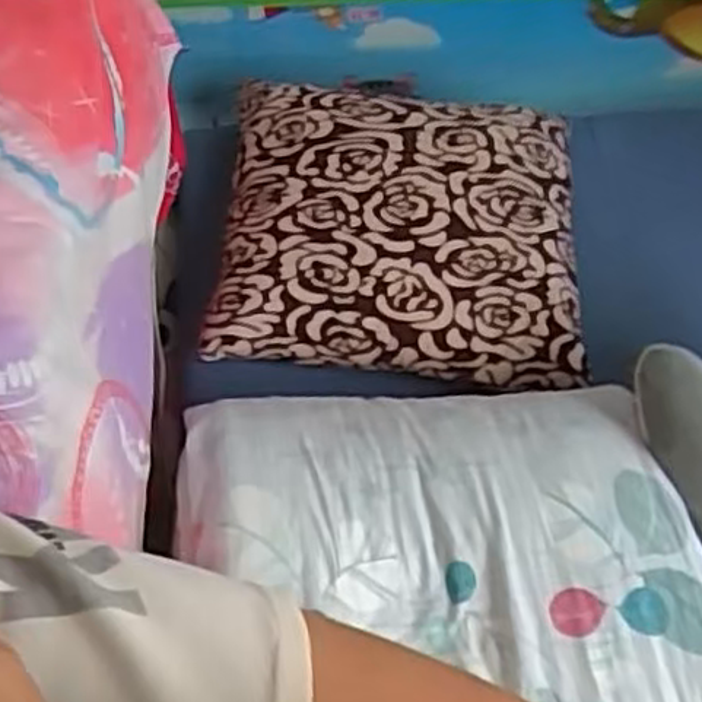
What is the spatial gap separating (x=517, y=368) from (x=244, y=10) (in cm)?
58.3

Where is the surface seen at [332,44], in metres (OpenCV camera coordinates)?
(-0.026, -0.412, 1.301)

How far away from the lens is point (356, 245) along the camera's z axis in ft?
3.50

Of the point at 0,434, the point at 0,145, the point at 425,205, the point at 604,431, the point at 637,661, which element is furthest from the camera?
the point at 425,205

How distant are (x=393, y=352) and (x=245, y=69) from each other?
0.52 meters

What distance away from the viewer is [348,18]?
1.27m

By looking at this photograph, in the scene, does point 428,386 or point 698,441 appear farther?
point 428,386

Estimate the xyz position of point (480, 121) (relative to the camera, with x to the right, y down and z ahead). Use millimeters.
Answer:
(153, -273, 1179)

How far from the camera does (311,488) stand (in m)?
0.86

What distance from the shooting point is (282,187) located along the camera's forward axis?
3.609 feet

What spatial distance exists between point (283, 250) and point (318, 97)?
218 mm

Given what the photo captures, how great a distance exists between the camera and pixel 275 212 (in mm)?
1094

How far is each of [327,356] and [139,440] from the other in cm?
27.0

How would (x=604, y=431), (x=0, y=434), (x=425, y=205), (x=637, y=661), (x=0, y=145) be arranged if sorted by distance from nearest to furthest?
(x=0, y=434) → (x=0, y=145) → (x=637, y=661) → (x=604, y=431) → (x=425, y=205)

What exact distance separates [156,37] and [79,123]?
276 mm

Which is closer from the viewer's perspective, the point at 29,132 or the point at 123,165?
the point at 29,132

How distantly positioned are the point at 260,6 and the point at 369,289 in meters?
0.45

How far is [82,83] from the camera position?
2.622 feet

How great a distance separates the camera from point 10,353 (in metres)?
0.66

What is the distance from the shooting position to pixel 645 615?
85.2cm

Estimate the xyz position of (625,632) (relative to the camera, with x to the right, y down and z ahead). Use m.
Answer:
(0.219, 0.226, 0.841)

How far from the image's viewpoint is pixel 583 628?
33.09 inches
